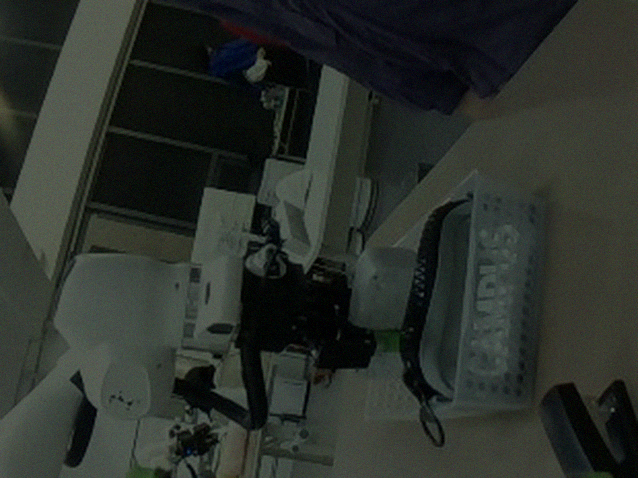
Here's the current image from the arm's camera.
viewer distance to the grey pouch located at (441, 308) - 650 mm
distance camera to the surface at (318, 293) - 751 mm
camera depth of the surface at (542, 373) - 594 mm
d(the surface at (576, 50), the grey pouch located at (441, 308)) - 270 mm
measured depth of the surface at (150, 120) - 6486 mm
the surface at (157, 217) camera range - 6672 mm
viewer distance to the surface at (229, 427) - 2583 mm
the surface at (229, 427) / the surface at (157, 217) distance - 4336 mm
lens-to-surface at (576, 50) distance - 648 mm
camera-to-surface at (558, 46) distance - 688 mm
